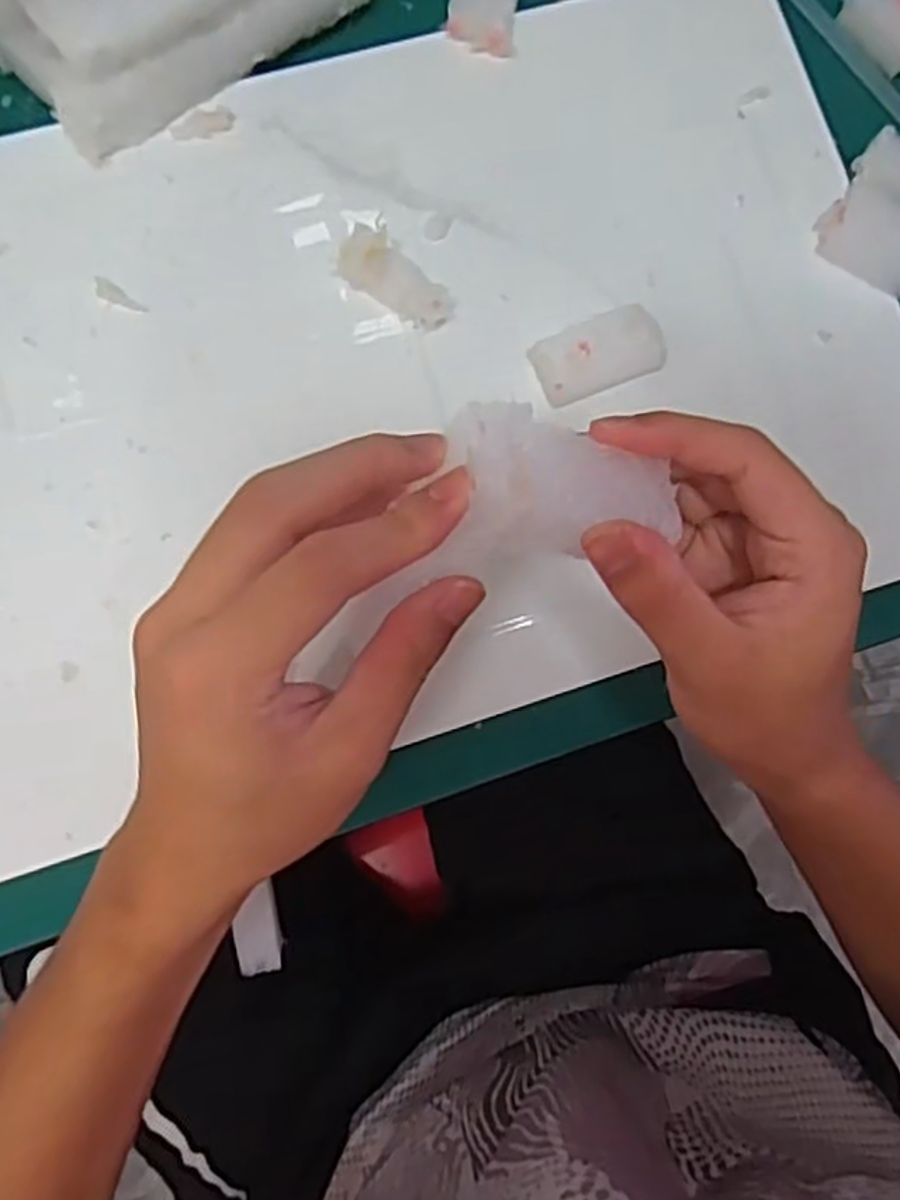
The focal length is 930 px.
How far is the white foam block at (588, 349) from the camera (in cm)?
39.2
